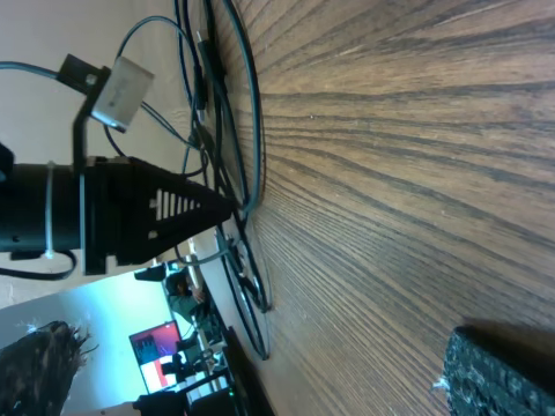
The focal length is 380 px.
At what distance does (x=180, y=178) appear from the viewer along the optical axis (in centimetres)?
25.6

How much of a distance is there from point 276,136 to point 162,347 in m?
3.916

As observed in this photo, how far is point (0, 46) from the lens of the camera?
82.0cm

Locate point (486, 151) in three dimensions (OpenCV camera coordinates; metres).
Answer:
(0.042, -0.011, 0.075)

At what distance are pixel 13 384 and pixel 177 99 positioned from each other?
1.550ft

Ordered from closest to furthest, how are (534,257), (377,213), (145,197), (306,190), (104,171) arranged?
(534,257) < (377,213) < (306,190) < (104,171) < (145,197)

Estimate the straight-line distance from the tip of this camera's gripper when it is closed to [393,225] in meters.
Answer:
0.050

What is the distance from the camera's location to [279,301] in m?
0.265

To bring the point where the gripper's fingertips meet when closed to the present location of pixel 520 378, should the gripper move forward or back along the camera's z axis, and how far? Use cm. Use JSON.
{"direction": "back", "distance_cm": 2.5}

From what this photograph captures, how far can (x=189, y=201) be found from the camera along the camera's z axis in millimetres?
271

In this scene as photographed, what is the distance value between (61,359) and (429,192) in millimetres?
95

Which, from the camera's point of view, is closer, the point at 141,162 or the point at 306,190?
the point at 306,190

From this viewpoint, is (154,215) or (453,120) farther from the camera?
(154,215)

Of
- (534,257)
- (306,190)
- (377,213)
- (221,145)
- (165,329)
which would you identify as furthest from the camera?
(165,329)

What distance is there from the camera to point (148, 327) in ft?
12.553

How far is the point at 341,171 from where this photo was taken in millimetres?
133

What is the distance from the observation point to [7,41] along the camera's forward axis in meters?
0.822

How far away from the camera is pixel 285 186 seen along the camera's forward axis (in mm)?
191

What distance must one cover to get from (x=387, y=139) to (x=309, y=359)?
0.557 feet

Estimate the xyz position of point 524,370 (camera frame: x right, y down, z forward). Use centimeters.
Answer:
(4.7, 3.1, 7.2)

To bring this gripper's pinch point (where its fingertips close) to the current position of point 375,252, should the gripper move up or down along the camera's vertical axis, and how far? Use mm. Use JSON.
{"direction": "up", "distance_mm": 20}

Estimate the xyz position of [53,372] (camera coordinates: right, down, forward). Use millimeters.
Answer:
(-49, 36, 80)

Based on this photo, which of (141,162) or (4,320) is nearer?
(141,162)

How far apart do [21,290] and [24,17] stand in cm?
66.4

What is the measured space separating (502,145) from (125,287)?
169.73 inches

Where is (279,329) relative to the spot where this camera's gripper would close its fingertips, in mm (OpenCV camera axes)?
(4, 59, 193)

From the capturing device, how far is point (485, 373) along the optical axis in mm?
80
